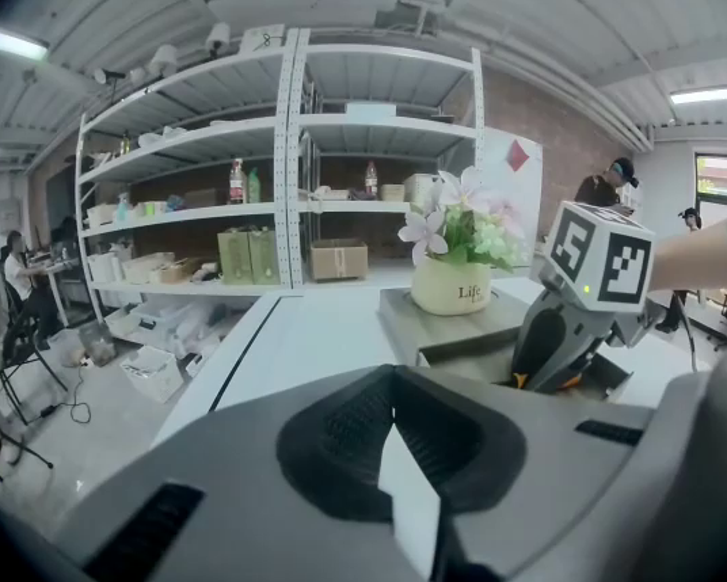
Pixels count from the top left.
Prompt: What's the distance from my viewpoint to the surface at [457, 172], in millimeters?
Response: About 1072 mm from the camera.

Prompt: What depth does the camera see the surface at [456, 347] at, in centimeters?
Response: It's about 24.0 cm away.

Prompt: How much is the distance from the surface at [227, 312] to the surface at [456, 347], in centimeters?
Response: ~173.9 cm

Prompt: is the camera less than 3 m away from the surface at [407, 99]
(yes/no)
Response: yes

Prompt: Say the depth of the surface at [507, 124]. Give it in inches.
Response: Roughly 49.9 in from the viewpoint.

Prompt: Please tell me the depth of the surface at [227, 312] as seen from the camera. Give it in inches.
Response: Looks like 59.1 in.

